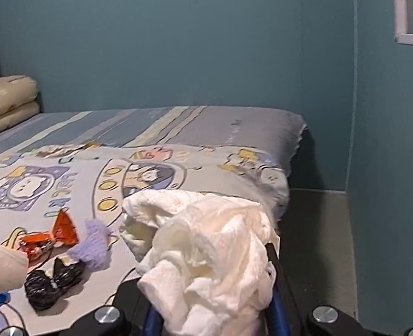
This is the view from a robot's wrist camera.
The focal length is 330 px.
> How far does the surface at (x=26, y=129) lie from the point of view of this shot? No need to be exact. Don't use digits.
One hundred seventy-two centimetres
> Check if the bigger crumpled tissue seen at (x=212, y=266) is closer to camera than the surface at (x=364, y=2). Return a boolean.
True
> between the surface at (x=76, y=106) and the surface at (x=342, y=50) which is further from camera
The surface at (x=76, y=106)
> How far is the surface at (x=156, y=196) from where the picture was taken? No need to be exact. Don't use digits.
Twelve centimetres
